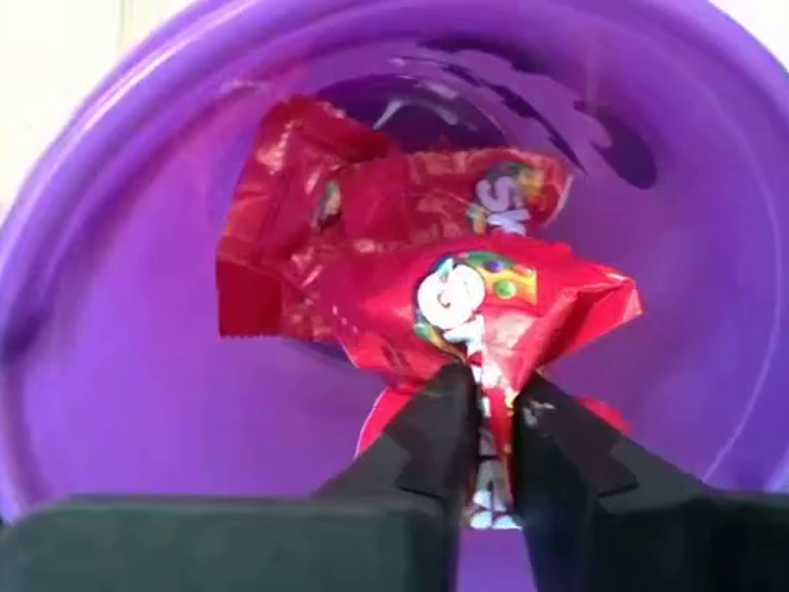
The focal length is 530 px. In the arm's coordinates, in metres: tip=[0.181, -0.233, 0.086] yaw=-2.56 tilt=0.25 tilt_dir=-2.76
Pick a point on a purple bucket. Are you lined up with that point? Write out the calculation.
Purple bucket: at (110, 395)
Going straight down, the gripper lands at: (407, 253)
Gap right in the image ~ -0.071 m
Gap up in the image ~ 0.009 m (as if seen from straight overhead; perspective puts the point's pixel below the landing spot)
Image right, in the arm's axes = (cos(yaw), sin(yaw)) = (cos(-2.56), sin(-2.56)) = (-0.836, -0.549)
Image up, in the arm's axes = (-sin(yaw), cos(yaw)) = (0.549, -0.836)
Move = gap right * image right + gap up * image up = -0.071 * (-0.836, -0.549) + 0.009 * (0.549, -0.836) = (0.064, 0.031) m
Target = tip + move = (0.181, -0.233) + (0.064, 0.031) = (0.245, -0.202) m
Distance to move = sqrt(0.064**2 + 0.031**2) = 0.071 m
Lined up (within 0.02 m)? 0.071 >= 0.02, so no
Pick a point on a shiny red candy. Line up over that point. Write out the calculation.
Shiny red candy: at (480, 313)
Going straight down, the gripper lands at: (407, 253)
Gap right in the image ~ -0.005 m (as if seen from straight overhead; perspective puts the point's pixel right of the landing spot)
Gap up in the image ~ 0.021 m (as if seen from straight overhead; perspective puts the point's pixel below the landing spot)
Image right, in the arm's axes = (cos(yaw), sin(yaw)) = (cos(-2.56), sin(-2.56)) = (-0.836, -0.549)
Image up, in the arm's axes = (-sin(yaw), cos(yaw)) = (0.549, -0.836)
Move = gap right * image right + gap up * image up = -0.005 * (-0.836, -0.549) + 0.021 * (0.549, -0.836) = (0.016, -0.015) m
Target = tip + move = (0.181, -0.233) + (0.016, -0.015) = (0.197, -0.248) m
Distance to move = sqrt(0.016**2 + (-0.015)**2) = 0.022 m
Lined up already (within 0.02 m)? 0.022 >= 0.02, so no
